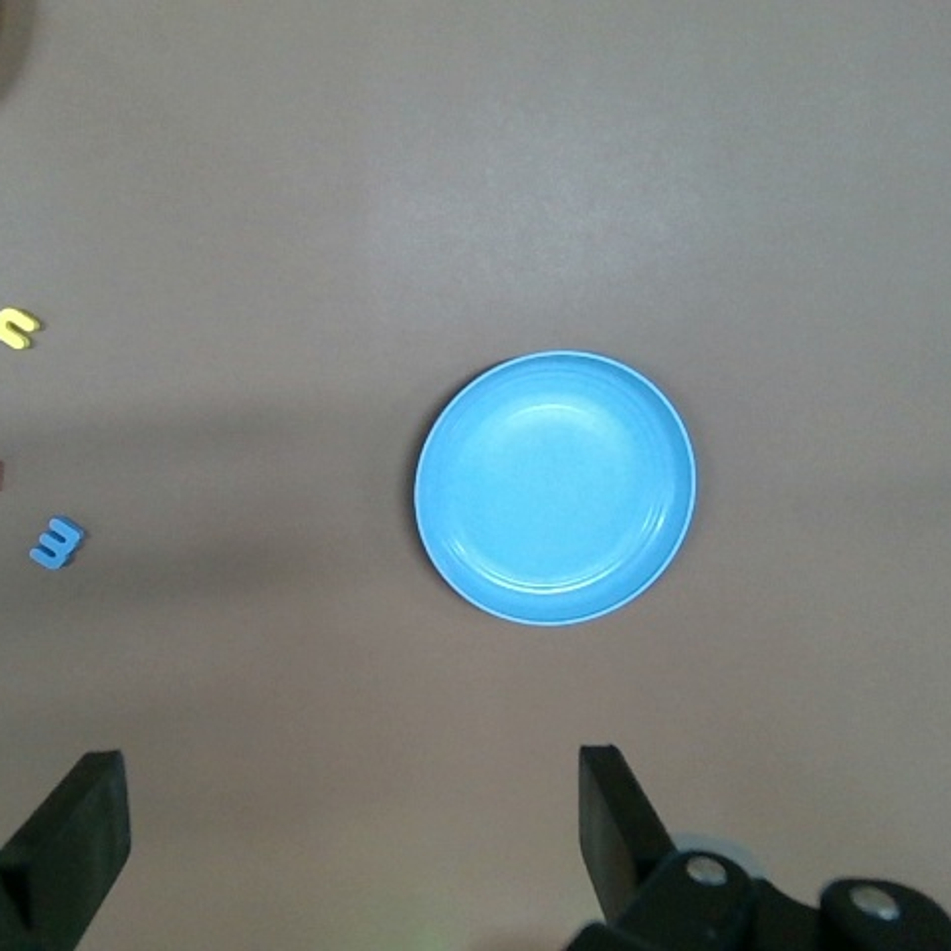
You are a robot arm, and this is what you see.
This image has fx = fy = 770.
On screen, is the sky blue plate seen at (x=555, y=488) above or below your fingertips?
Above.
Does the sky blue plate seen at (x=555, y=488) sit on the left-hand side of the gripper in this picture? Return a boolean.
False
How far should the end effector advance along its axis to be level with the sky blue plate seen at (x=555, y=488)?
393 millimetres.
